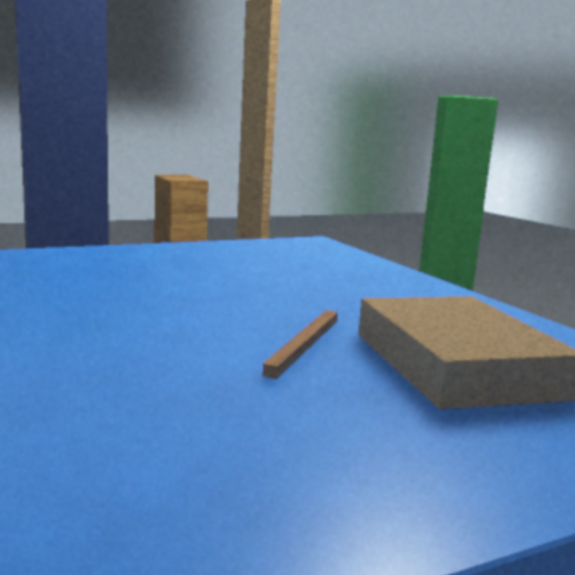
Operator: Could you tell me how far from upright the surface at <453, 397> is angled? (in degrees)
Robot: 0
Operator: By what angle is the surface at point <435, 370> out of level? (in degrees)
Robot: 90
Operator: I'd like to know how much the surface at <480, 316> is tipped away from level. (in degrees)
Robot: 0
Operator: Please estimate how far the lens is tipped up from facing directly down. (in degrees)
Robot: 75
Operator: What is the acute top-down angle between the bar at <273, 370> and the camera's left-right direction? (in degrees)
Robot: 69
